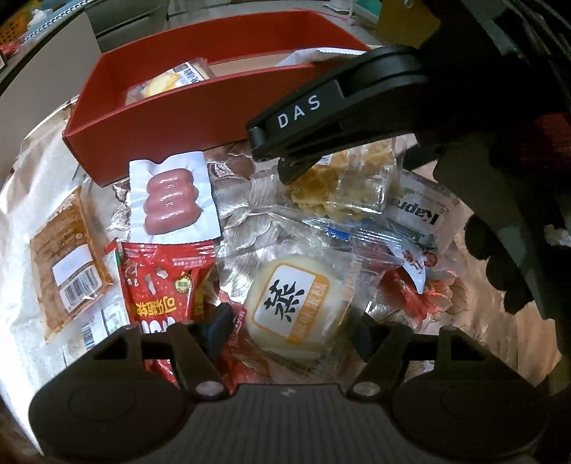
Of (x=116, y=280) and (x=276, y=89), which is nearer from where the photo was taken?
(x=116, y=280)

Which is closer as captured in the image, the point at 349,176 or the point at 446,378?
the point at 446,378

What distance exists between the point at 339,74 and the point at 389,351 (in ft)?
0.328

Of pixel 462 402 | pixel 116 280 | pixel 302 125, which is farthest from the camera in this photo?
pixel 116 280

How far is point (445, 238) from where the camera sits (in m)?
0.177

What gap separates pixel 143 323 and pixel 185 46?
0.330 metres

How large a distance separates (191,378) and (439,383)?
0.220 feet

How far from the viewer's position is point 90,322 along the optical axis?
150 millimetres

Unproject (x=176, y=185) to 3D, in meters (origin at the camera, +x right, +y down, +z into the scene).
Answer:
(-0.087, -0.049, 0.192)

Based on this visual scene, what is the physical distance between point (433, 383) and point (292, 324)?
8.0cm

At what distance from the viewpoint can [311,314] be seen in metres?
0.126

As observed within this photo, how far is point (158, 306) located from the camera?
153 mm

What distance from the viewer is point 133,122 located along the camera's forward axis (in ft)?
0.543

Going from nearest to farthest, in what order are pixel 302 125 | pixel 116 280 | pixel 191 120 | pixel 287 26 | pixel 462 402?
pixel 462 402 → pixel 302 125 → pixel 116 280 → pixel 191 120 → pixel 287 26

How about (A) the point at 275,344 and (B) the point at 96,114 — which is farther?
(B) the point at 96,114

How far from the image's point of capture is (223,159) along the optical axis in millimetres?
220

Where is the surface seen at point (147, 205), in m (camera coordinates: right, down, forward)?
(-0.109, -0.033, 0.186)

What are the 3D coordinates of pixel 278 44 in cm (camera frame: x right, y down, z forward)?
(-1.3, -29.0, 29.6)

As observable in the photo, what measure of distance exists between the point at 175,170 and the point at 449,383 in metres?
0.221

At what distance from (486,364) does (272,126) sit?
4.85 inches

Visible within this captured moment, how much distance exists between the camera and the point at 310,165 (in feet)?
0.495

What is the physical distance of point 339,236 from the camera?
7.18 inches

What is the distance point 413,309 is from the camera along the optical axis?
174 mm
